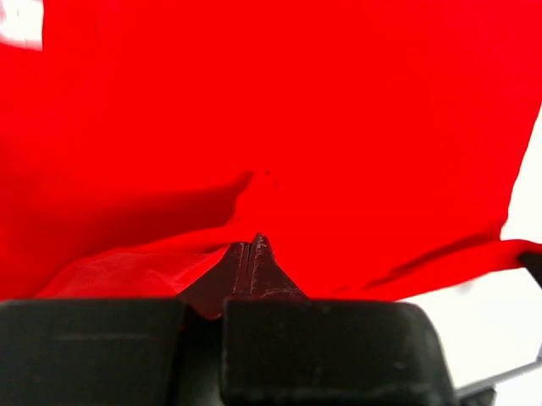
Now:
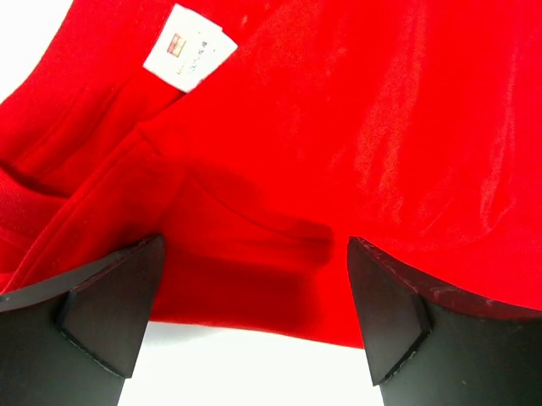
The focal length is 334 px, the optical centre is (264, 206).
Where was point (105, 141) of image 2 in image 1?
out of view
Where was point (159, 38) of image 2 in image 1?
out of view
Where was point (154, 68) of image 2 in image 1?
out of view
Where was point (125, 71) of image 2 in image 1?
out of view
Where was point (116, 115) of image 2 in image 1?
out of view
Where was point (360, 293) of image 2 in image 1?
on the gripper
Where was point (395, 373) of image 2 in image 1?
on the gripper
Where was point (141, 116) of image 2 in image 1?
out of view
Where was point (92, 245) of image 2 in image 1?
out of view
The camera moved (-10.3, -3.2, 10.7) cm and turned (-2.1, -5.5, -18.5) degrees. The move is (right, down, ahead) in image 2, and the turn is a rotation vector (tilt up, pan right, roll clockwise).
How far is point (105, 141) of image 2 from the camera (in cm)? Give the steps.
Match in image 1: out of view, so can't triangulate
Depth by eye ~ 12.6 cm
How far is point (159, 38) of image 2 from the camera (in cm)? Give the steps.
Match in image 1: out of view, so can't triangulate
Depth by eye ~ 12.0 cm
